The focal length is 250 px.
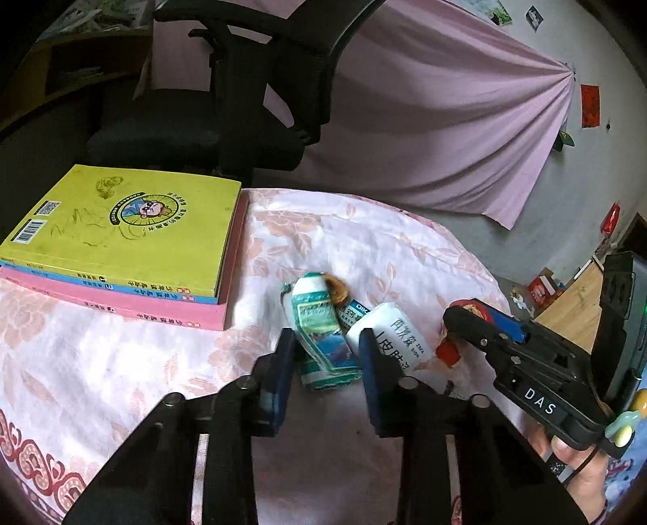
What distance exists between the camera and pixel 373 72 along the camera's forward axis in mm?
623

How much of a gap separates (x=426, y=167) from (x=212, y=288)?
3.417 ft

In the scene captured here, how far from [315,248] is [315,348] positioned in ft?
0.28

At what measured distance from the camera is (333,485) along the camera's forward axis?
79 millimetres

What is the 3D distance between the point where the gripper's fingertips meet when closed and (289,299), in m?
0.03

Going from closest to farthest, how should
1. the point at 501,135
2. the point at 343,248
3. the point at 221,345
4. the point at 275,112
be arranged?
1. the point at 221,345
2. the point at 343,248
3. the point at 275,112
4. the point at 501,135

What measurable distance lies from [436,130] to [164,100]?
0.93 metres

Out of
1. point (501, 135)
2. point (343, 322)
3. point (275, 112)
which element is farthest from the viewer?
point (501, 135)

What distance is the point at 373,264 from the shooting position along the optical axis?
0.20 metres

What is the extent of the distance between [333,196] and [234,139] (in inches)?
7.38

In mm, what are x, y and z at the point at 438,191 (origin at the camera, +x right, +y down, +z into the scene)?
(525, -374, 1014)

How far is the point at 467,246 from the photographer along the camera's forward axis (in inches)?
53.35

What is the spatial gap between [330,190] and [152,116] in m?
0.74

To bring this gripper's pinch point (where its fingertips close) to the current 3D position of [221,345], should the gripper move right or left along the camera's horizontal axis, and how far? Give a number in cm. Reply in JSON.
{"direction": "left", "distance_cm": 4.9}

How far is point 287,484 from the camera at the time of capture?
0.07 m

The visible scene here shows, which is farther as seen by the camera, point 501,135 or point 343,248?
point 501,135

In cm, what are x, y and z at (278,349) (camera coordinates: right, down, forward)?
(-2.0, 3.3, 10.2)

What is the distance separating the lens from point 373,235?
20.9 cm

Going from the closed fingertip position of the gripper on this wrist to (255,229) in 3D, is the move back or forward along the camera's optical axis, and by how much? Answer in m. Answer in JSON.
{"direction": "forward", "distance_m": 0.046}

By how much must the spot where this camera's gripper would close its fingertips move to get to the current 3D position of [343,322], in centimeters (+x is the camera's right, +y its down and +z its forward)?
(1.2, -0.4, 1.9)

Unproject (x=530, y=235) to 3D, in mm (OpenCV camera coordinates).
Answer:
(1506, -277, 1343)

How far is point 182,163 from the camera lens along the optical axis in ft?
0.96

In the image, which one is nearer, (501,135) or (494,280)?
(494,280)

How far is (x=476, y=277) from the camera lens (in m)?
0.24

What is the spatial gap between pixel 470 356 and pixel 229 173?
1.239ft

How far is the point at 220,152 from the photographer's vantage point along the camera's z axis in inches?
11.81

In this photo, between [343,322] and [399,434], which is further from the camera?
[343,322]
